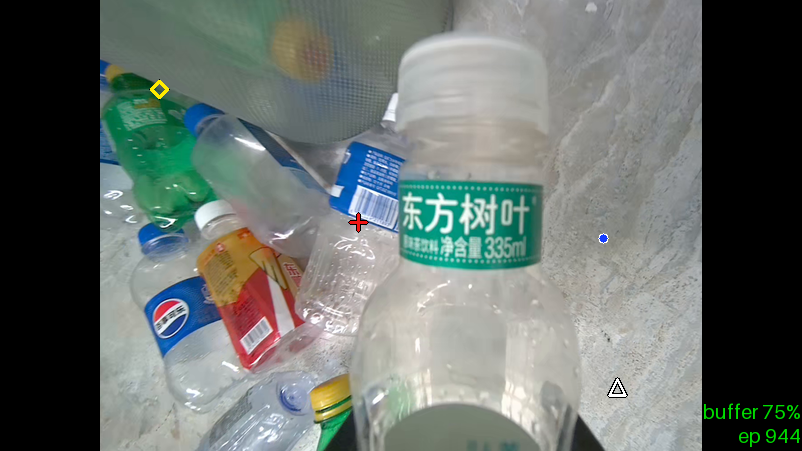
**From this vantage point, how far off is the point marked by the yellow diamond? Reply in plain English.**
From the viewpoint of this photo, the point marked by the yellow diamond is 32.3 cm away.

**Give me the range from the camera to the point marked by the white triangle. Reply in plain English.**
In camera coordinates, the point marked by the white triangle has a depth of 18.6 cm.

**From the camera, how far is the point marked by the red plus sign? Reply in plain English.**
Measured from the camera, the point marked by the red plus sign is 20.6 cm away.

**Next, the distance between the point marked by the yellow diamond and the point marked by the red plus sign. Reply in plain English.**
The distance separating the point marked by the yellow diamond and the point marked by the red plus sign is roughly 24.6 cm.

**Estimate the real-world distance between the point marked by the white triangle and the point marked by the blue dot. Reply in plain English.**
The point marked by the white triangle and the point marked by the blue dot are 9.9 cm apart.

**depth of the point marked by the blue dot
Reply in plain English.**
The camera depth at the point marked by the blue dot is 19.8 cm.

